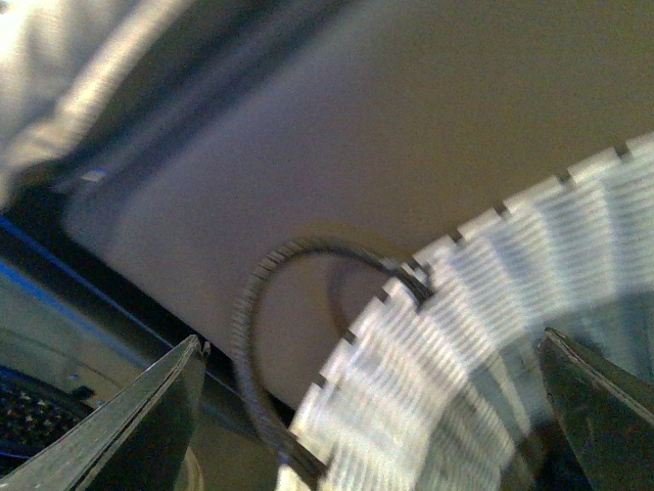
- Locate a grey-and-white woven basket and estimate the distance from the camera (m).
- [480, 338], 0.311 m
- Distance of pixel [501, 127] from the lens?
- 0.243 m from the camera.
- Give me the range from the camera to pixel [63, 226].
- Looks like 0.292 m.
